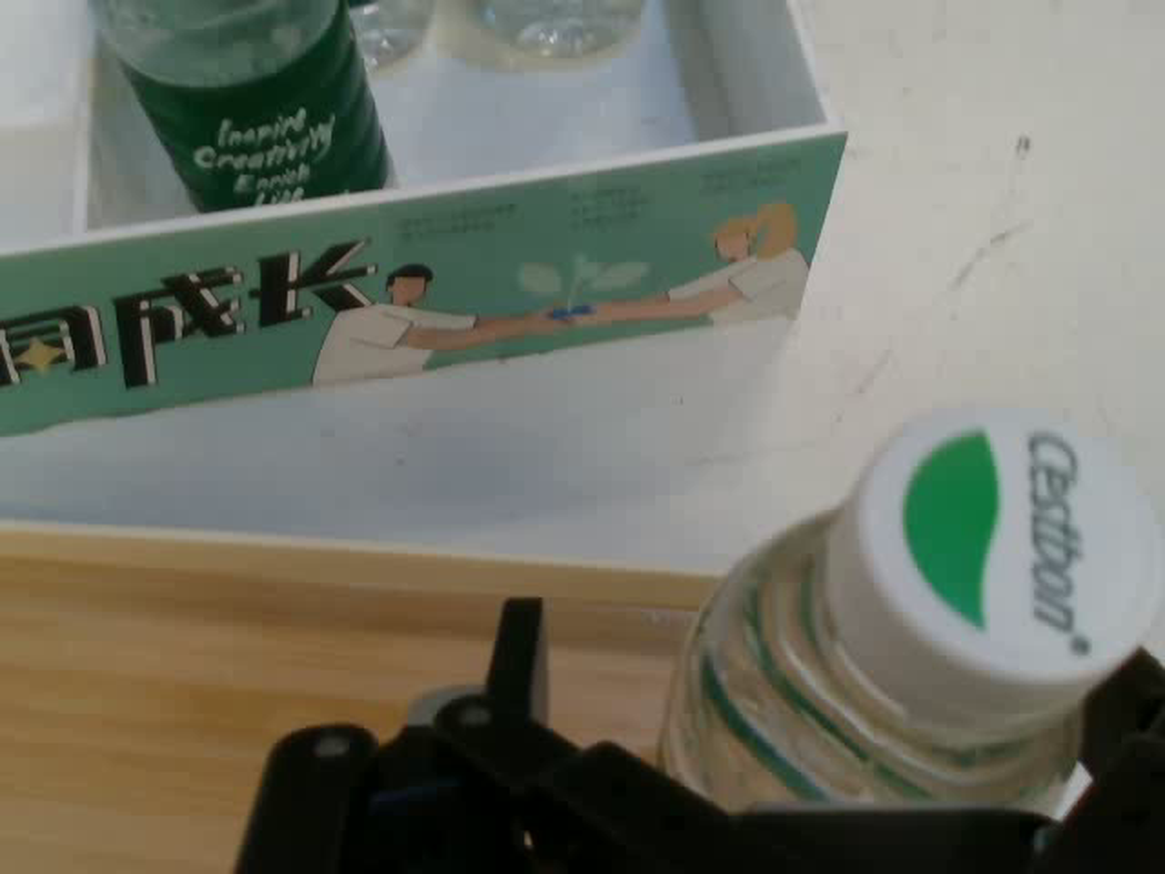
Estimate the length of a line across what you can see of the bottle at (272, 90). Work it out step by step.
Actual span ≈ 5.7 cm
Edge pixels: (142, 106), (364, 80)
Apparent span = √((364 - 142)² + (106 - 80)²) = 224 px
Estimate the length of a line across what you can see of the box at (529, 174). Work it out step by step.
Actual span ≈ 20.1 cm
Edge pixels: (40, 244), (842, 130)
Apparent span = √((842 - 40)² + (244 - 130)²) = 810 px
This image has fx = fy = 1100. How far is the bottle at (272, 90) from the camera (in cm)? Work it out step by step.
Distance = focal length × actual span / apparent span = 1100 × 5.7 / 224 = 28.0 cm
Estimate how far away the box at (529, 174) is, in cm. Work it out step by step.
Distance = focal length × actual span / apparent span = 1100 × 20.1 / 810 = 27.3 cm
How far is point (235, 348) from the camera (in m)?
0.319
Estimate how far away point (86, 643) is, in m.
0.305
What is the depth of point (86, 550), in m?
0.312
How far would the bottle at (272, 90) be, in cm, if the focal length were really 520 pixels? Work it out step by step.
Distance = focal length × actual span / apparent span = 520 × 5.7 / 224 = 13.2 cm
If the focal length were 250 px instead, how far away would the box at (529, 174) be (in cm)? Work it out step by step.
Distance = focal length × actual span / apparent span = 250 × 20.1 / 810 = 6.2 cm
